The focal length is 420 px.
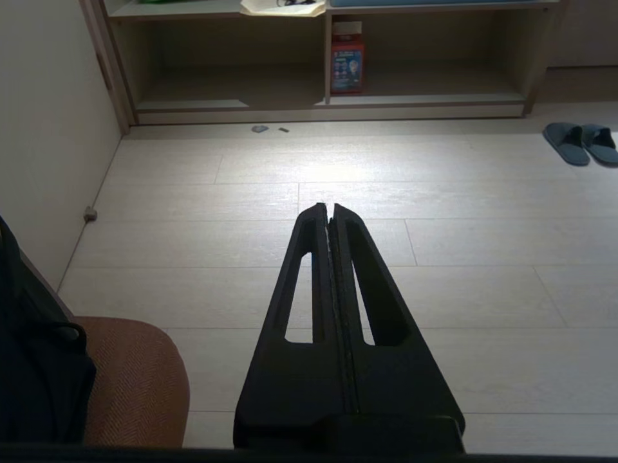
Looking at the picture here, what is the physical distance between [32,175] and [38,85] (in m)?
0.26

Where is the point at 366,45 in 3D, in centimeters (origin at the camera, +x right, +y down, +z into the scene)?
(27.0, -88.2, 199.3)

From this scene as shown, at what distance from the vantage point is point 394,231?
1.20m

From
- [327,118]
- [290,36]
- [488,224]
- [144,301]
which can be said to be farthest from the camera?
[290,36]

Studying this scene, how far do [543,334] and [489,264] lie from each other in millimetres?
219

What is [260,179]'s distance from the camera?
1404mm

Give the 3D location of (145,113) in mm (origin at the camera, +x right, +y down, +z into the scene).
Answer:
(-670, -486, 1689)

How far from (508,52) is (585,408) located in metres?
1.53

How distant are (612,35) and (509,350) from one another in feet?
6.19

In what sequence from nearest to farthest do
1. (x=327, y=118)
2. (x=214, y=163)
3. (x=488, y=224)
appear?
(x=488, y=224) → (x=214, y=163) → (x=327, y=118)

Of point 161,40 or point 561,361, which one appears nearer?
point 561,361

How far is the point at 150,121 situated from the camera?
171.1 cm

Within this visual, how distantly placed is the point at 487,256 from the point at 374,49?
1.30 meters

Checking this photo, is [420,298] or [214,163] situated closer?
[420,298]

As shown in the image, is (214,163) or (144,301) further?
(214,163)

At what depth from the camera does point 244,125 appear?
5.605 ft

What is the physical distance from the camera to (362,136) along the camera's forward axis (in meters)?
1.63

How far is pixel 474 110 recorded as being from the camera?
1.70 metres

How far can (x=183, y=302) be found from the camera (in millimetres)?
1005

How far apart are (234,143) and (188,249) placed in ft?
1.93

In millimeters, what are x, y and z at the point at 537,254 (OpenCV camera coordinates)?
(602, 62, 1123)

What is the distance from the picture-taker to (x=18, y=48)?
98.9 centimetres

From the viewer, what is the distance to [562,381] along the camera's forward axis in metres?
0.85
